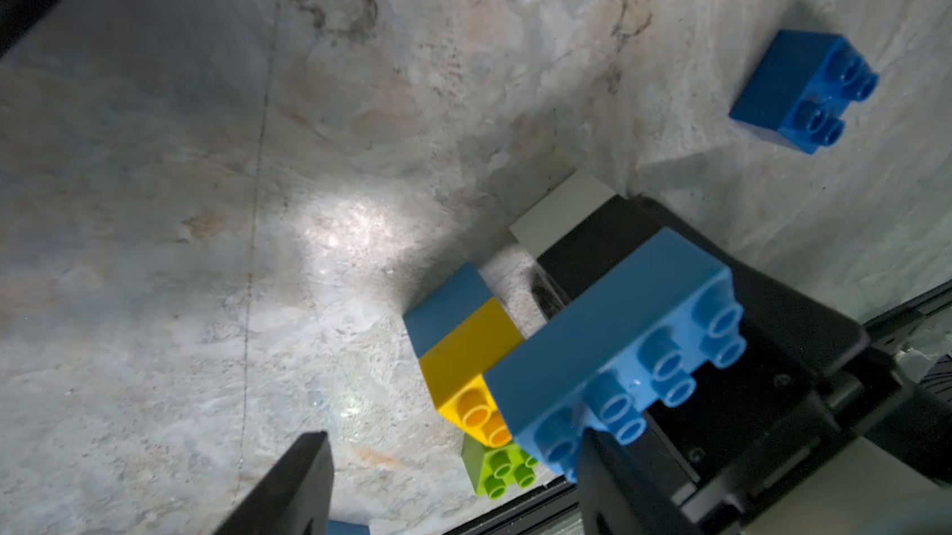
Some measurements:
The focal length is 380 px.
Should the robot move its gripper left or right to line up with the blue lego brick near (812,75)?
Right.
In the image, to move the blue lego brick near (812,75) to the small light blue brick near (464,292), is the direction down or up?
Down.
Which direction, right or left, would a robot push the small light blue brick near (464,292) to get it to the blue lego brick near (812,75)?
Right.
